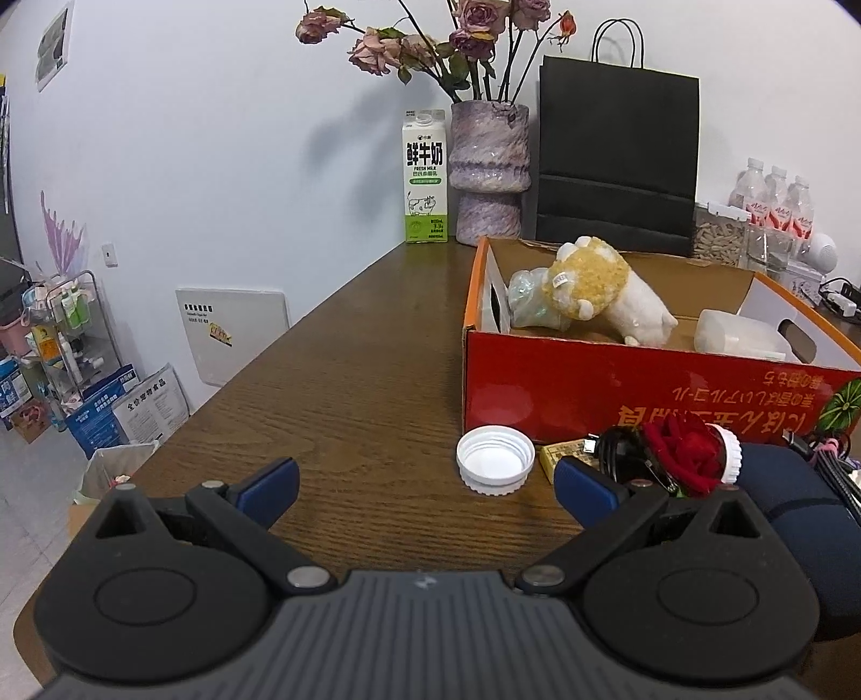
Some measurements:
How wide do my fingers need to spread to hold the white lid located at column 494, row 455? 1.6 inches
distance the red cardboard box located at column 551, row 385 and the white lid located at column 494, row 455 1.9 inches
